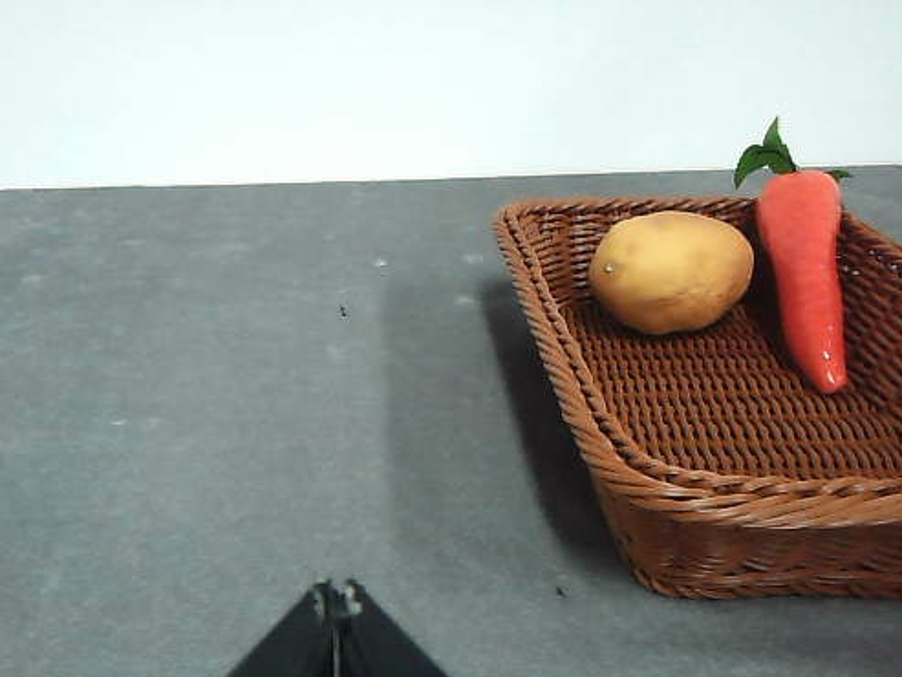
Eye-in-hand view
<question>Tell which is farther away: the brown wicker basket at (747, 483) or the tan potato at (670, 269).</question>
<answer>The tan potato.</answer>
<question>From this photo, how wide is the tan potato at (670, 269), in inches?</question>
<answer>3.1 inches.</answer>
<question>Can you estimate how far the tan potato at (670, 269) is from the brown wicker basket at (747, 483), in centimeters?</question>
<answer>19.1 centimeters.</answer>
